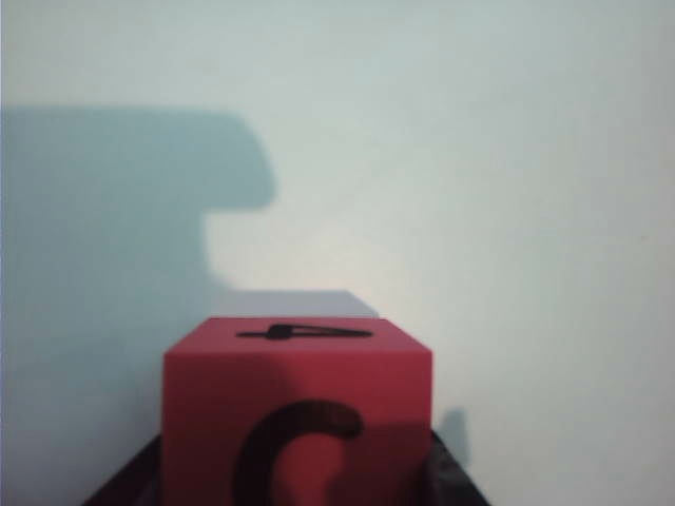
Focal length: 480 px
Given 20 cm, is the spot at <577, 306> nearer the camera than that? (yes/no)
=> Yes.
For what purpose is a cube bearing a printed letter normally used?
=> A lettered cube is normally used as a toy for play or for learning the alphabet.
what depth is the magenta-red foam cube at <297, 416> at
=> That's 8.9 cm.
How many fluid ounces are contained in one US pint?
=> One US pint contains 16 US fluid ounces.
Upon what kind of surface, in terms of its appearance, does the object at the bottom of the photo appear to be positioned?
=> The object appears to be positioned on or directly in front of a plain, pale surface.
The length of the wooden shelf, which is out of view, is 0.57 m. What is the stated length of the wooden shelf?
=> The stated length of the wooden shelf is 0.57 m.
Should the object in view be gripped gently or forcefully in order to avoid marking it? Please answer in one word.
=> Gently.
